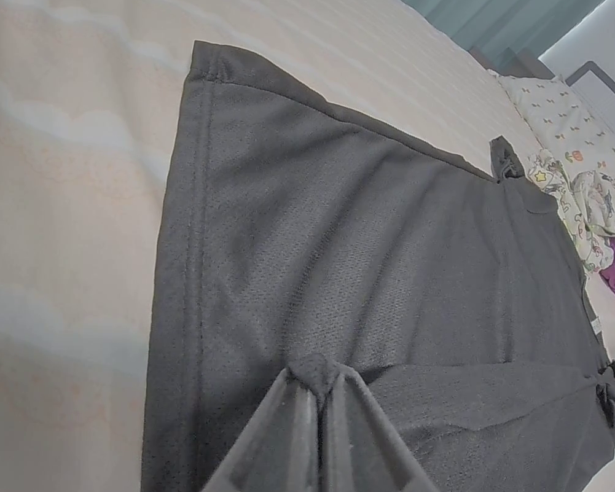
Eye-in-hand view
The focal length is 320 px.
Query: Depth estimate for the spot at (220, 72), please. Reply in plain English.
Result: The depth of the spot at (220, 72) is 0.156 m.
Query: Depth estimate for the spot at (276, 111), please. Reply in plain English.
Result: The depth of the spot at (276, 111) is 0.170 m.
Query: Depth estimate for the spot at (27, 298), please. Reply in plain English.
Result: The depth of the spot at (27, 298) is 0.078 m.
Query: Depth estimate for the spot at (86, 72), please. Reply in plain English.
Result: The depth of the spot at (86, 72) is 0.119 m.
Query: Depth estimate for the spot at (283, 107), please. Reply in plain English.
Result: The depth of the spot at (283, 107) is 0.175 m.
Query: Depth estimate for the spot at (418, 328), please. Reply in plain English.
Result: The depth of the spot at (418, 328) is 0.156 m.
